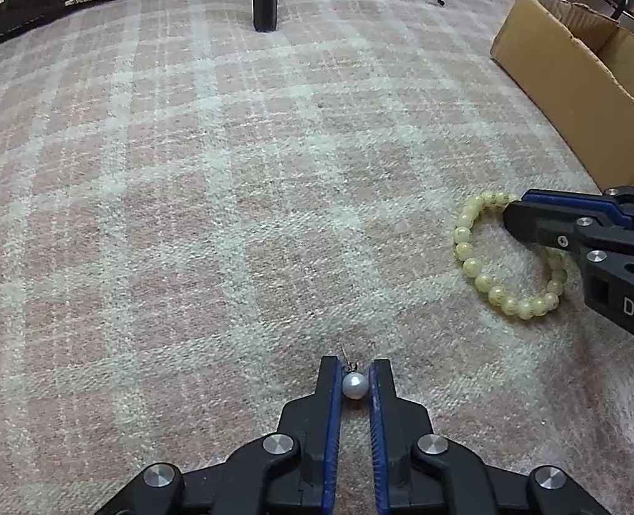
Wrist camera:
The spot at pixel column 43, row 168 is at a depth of 5.7 inches.
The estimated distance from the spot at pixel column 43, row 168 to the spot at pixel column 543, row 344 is 9.3 inches.
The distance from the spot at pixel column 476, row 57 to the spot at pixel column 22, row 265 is 11.9 inches.
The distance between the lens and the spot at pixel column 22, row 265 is 4.8 inches.
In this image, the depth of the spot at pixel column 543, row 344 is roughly 5.3 inches.
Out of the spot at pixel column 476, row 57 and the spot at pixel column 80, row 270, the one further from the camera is the spot at pixel column 476, row 57.
